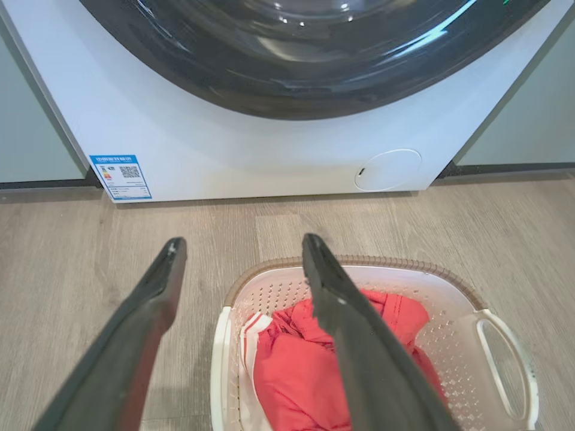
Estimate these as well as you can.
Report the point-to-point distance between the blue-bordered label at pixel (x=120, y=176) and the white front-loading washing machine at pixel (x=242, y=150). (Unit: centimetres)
19.8
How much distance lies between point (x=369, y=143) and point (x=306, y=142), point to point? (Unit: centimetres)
9.9
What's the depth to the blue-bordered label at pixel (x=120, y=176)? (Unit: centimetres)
43.4
